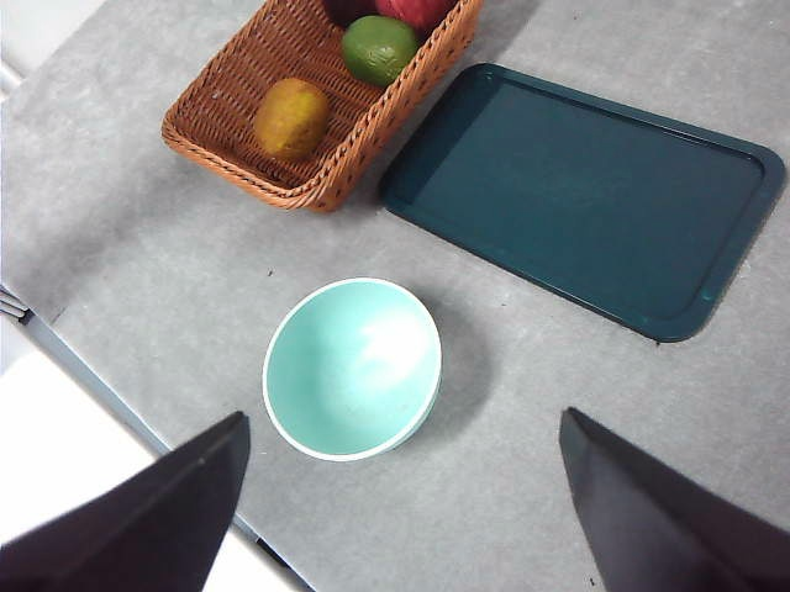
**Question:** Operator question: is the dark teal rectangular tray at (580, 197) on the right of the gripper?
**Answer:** yep

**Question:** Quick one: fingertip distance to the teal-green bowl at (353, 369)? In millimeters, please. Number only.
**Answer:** 289

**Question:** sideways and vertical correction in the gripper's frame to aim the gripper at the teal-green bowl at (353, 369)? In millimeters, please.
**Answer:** left: 38; down: 127

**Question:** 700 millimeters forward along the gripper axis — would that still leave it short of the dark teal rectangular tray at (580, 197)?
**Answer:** nope

